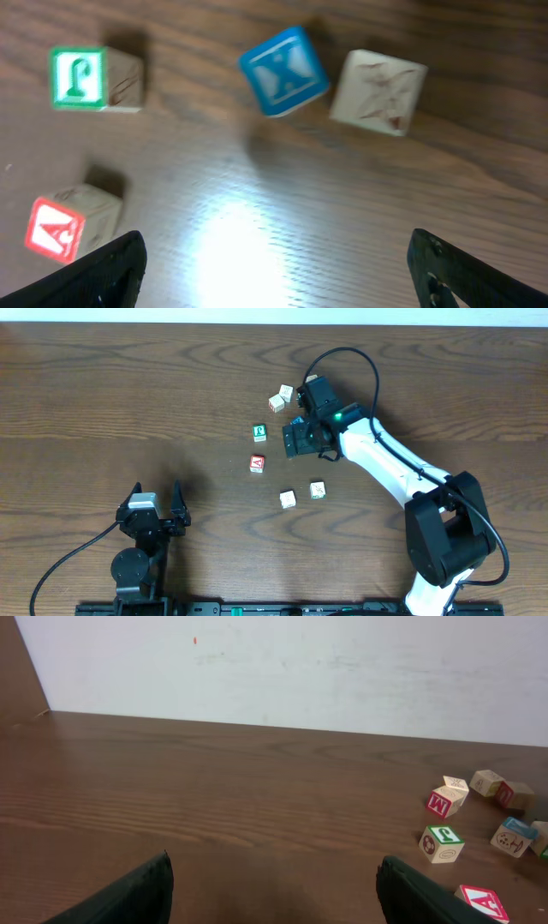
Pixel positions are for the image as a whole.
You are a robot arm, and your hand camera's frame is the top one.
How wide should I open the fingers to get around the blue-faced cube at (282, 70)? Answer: ~3.1cm.
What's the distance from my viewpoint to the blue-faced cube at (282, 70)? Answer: ~12.0cm.
